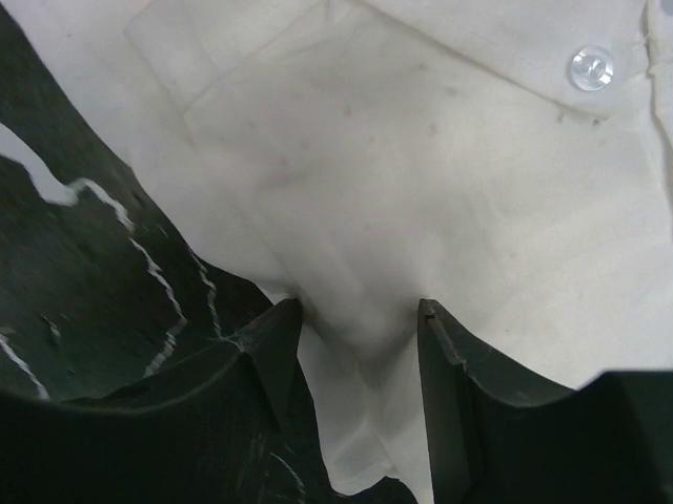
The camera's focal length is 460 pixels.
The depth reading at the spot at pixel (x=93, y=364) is 149 mm.
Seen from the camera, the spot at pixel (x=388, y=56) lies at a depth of 128 mm.
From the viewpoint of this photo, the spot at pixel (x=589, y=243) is 151 mm away.
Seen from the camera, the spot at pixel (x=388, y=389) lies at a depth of 161 mm.
